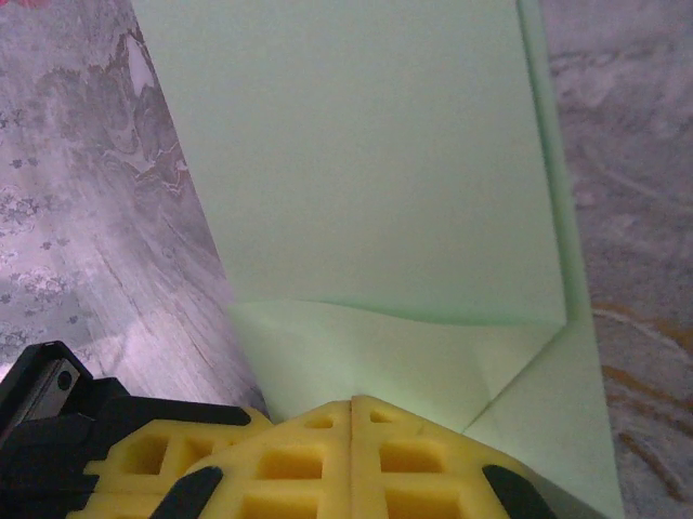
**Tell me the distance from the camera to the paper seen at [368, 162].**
6.9 centimeters

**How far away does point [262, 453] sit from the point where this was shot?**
6.9 centimeters

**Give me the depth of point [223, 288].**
13.8 centimeters

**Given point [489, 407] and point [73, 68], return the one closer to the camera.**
point [489, 407]

